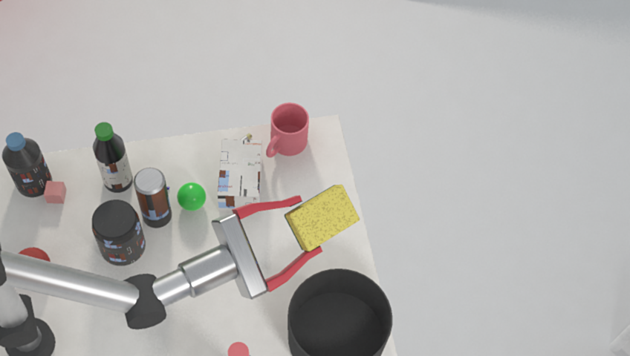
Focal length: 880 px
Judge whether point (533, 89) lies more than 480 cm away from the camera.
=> no
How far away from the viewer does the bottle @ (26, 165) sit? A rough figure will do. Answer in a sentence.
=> Relative to the camera, the bottle @ (26, 165) sits at a depth of 151 cm.
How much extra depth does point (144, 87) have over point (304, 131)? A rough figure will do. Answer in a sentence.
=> Taking point (304, 131) as the reference, point (144, 87) is farther away by 116 cm.
